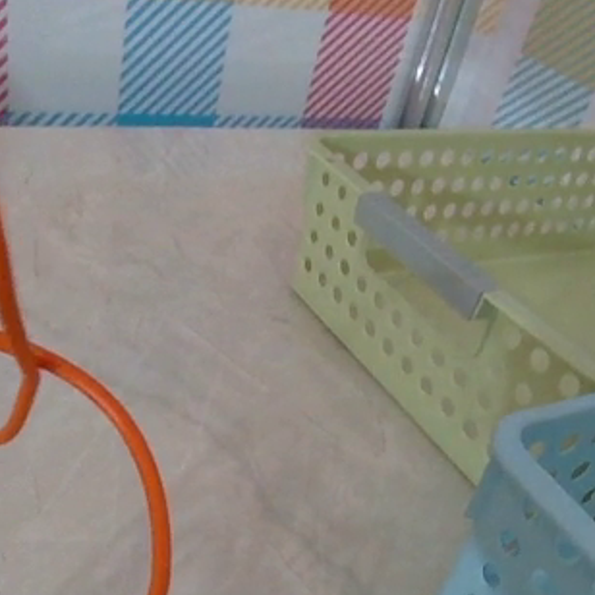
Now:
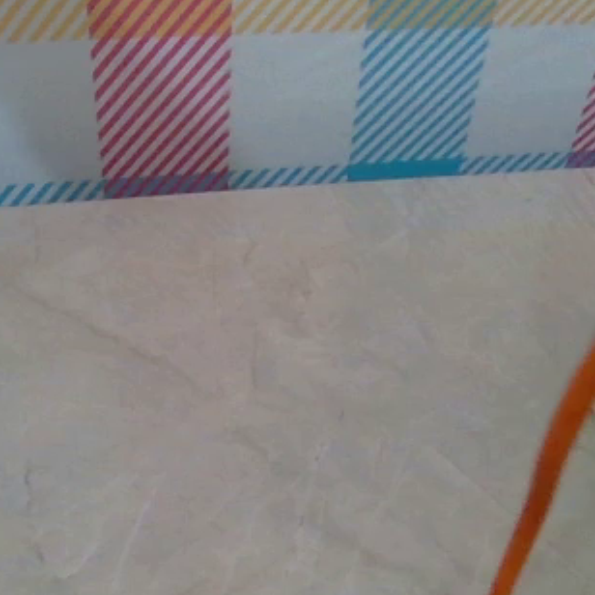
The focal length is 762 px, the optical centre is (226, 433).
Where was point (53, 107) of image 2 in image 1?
out of view
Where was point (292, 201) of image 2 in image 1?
[67, 139]
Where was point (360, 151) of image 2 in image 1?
[127, 102]
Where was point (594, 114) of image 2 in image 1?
[319, 87]
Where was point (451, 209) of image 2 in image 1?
[201, 153]
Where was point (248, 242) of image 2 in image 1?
[27, 169]
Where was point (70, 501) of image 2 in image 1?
out of view
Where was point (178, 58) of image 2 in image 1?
out of view
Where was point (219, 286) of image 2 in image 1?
[3, 202]
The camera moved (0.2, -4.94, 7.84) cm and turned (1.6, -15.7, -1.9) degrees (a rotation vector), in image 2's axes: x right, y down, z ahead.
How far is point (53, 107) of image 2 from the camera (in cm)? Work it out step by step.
In image 1: out of view, so can't triangulate
Estimated depth ~ 47.2 cm
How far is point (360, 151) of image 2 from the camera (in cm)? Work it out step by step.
In image 1: (127, 102)
Lens distortion: small
With the camera's turn undone = (127, 102) rotated by (-1.6, 15.7, 1.9) degrees = (348, 126)
Shift in y = 126 - 151 = -25 px
Pixels from centre = 126 - 433 = -307 px
Depth = (focal length * move down - pixels from centre * move ahead) / shift = (762 * (-4.94) - (-307) * 7.84) / (-25) = (-3764.28 - (-2406.88)) / (-25) = -1357.4 / (-25) = 54.3 cm
